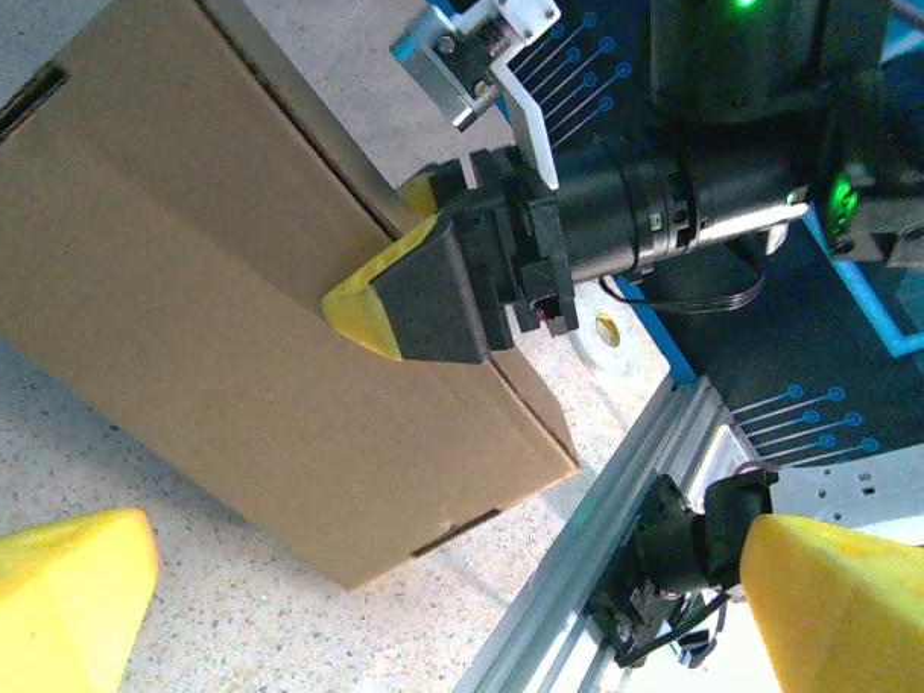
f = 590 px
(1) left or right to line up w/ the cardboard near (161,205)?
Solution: I'd say left.
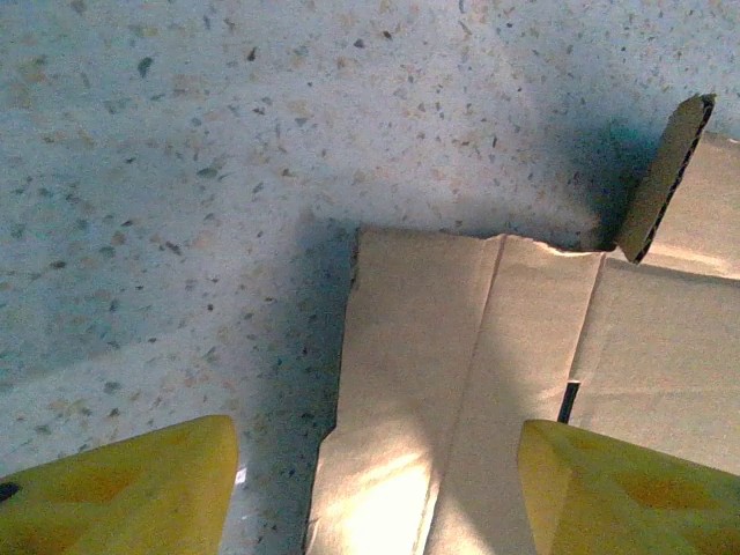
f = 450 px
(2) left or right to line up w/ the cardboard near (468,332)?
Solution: I'd say right.
